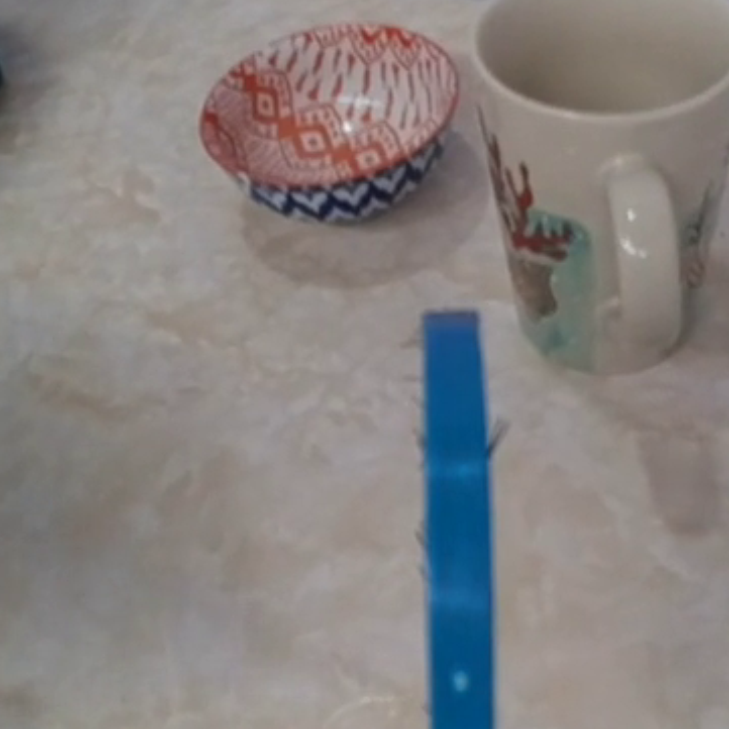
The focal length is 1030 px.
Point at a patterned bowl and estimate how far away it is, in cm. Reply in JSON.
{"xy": [328, 120], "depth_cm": 50.3}
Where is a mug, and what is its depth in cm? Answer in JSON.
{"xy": [610, 63], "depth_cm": 37.1}
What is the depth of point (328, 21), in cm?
59.0
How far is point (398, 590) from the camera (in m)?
0.36
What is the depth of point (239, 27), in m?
0.60
